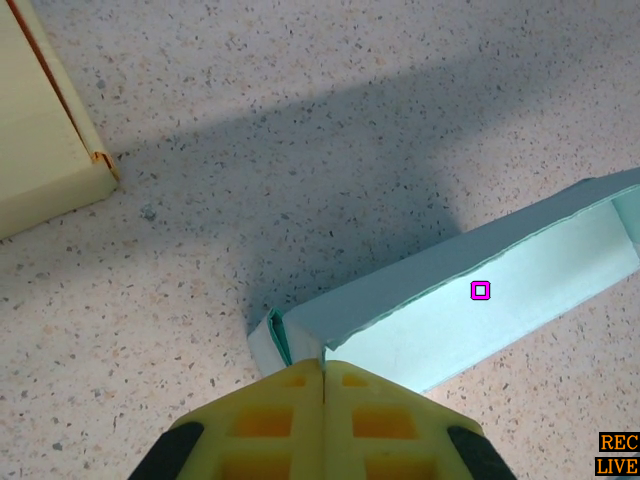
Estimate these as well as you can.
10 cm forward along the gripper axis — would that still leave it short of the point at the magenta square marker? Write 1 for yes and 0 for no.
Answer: 0
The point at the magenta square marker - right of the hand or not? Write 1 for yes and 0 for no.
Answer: 1
